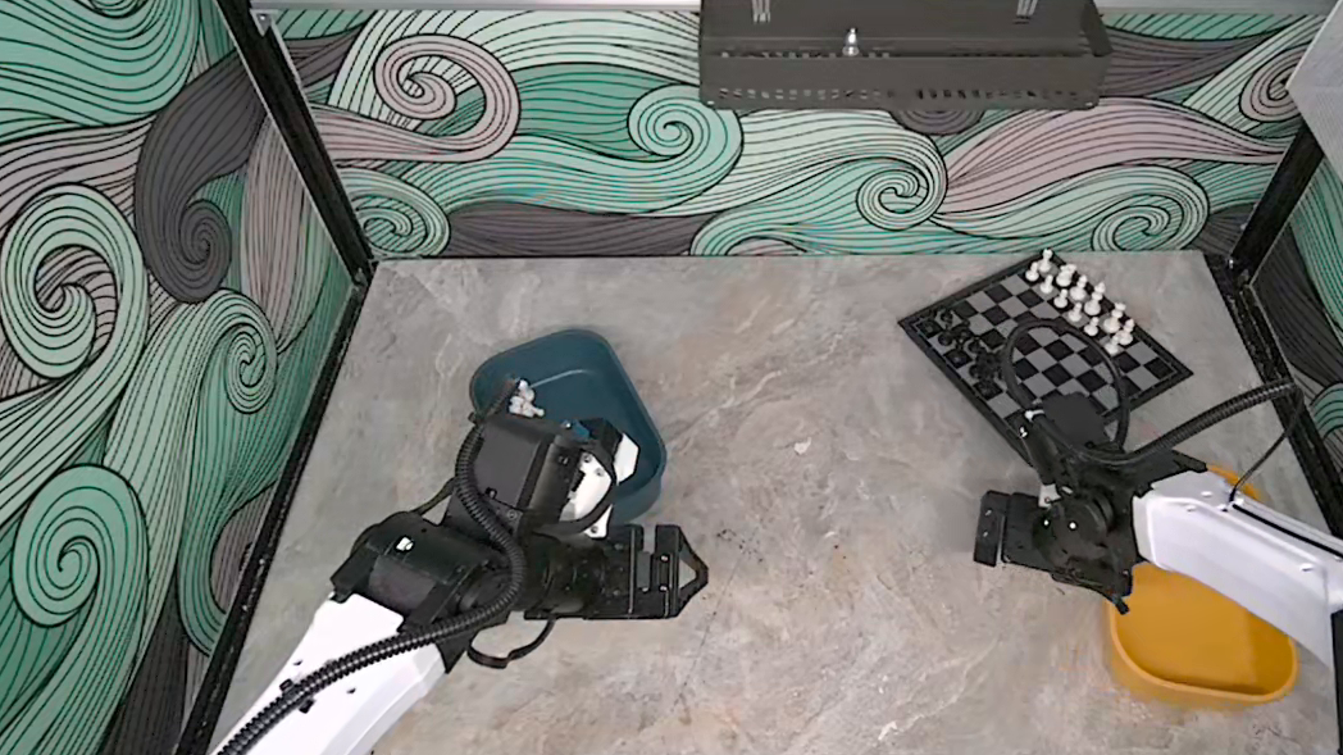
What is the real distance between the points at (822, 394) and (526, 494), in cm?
57.5
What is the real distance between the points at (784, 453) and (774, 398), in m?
0.084
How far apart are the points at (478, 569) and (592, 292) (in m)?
0.722
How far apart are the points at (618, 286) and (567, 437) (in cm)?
63.7
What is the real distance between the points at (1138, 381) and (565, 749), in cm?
74.4
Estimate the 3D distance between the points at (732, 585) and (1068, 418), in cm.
38.7
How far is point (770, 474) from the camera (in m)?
1.043
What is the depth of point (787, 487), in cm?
102.5
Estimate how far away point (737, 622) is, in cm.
91.9
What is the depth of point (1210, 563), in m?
0.590
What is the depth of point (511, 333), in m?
1.175
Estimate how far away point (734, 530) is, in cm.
98.9
